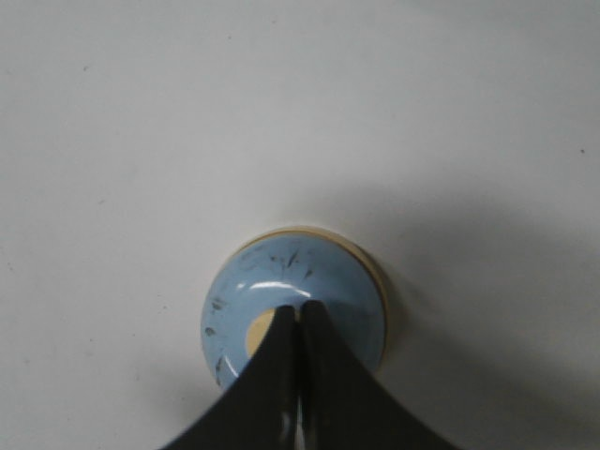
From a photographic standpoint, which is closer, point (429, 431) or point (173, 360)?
point (429, 431)

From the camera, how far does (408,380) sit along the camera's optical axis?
0.164m

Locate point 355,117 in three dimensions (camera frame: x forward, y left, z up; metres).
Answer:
(0.168, -0.021, 0.035)

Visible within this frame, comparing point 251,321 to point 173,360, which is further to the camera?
point 173,360

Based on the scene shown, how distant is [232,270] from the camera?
14.1 centimetres

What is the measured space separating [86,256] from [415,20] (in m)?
0.152

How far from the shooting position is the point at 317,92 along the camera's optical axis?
6.71 inches

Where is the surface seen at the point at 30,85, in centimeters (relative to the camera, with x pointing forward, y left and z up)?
(18.7, 10.7, 5.1)

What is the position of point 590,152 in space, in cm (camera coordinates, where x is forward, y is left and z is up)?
(15.7, -9.9, 2.1)

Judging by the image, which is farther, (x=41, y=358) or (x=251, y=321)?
(x=41, y=358)

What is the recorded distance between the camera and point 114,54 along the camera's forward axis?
182 mm

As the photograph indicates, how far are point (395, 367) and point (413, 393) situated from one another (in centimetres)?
1.1

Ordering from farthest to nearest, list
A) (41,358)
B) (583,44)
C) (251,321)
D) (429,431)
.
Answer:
(41,358) > (583,44) > (251,321) > (429,431)

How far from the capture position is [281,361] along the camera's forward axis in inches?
3.35

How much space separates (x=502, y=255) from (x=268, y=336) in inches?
3.97

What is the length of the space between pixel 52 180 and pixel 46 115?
0.026m

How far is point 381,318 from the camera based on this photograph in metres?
0.144

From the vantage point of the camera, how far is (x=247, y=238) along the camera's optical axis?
17.2 cm

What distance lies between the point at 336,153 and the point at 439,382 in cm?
8.9

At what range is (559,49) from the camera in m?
0.159

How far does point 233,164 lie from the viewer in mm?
174

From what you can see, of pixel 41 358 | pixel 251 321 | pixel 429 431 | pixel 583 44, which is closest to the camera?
pixel 429 431
